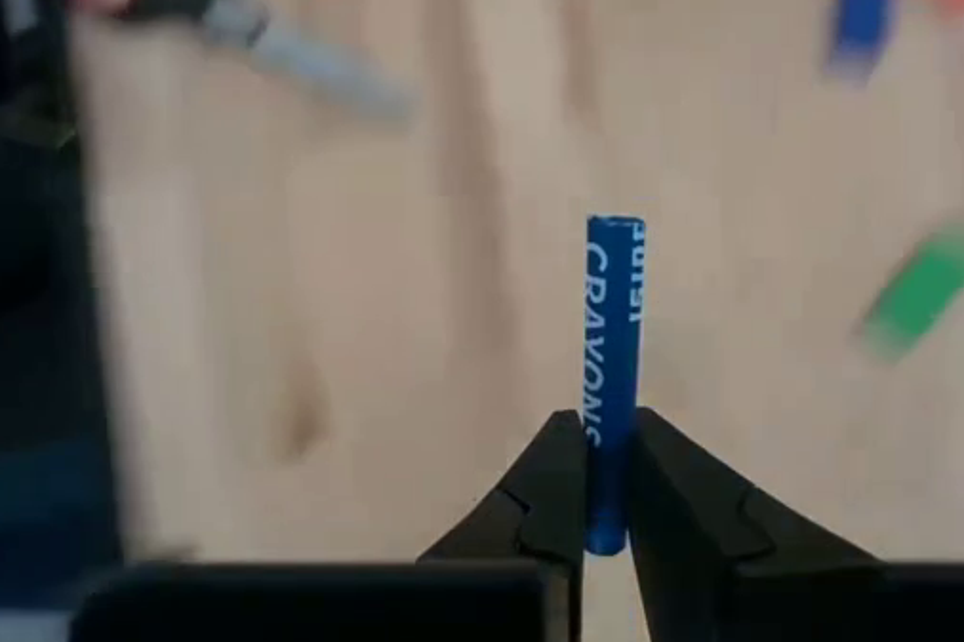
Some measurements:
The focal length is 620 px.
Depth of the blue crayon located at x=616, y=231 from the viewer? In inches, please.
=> Maybe 3 in.
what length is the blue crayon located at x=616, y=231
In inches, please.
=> Probably 2 in.
